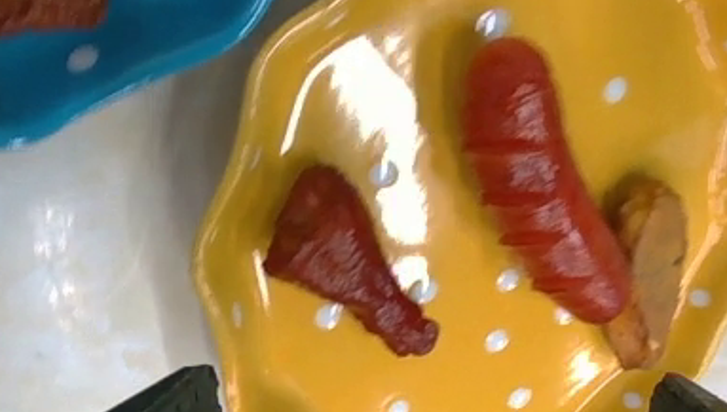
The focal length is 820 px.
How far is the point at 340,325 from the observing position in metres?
0.24

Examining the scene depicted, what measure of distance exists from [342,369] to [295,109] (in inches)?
3.18

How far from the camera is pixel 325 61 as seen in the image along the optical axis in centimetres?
21.1

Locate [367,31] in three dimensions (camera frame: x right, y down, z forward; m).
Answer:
(0.001, -0.044, 0.213)

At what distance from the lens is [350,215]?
207 mm

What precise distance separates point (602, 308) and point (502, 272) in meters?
0.03

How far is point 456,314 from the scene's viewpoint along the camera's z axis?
0.25m

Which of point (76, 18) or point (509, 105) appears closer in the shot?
point (76, 18)

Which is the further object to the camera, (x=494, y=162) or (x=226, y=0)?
(x=494, y=162)

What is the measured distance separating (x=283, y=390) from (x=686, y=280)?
0.15 metres

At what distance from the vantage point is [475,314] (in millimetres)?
256

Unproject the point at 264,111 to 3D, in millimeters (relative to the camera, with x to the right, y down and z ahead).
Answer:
(-23, -22, 200)

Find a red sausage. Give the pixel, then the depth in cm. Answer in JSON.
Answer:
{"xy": [538, 183], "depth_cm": 21.5}

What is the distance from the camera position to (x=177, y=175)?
0.709ft

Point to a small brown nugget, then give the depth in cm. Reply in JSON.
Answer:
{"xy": [648, 259], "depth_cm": 25.3}

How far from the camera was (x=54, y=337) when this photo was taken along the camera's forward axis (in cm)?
21.8

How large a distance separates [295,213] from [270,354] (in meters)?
0.05

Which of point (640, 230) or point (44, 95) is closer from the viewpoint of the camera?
point (44, 95)

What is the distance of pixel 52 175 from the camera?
205 millimetres
